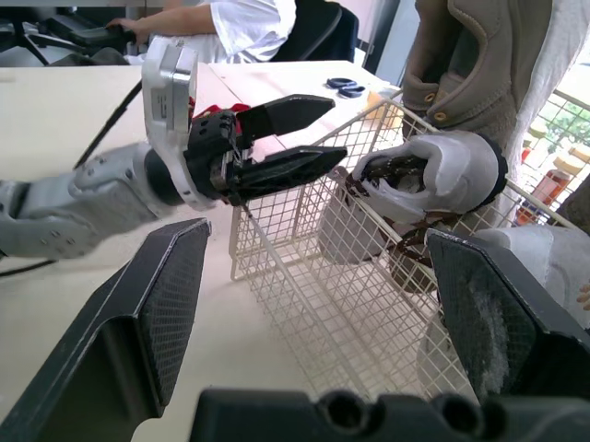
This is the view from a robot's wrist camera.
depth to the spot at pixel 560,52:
23.7 cm
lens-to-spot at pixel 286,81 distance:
78.0 cm
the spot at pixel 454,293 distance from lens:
8.5 cm
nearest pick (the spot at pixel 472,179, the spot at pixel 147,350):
the spot at pixel 147,350
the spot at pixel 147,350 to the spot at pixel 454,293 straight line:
6.8 cm
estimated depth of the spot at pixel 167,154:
21.8 cm
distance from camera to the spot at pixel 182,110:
20.5 cm
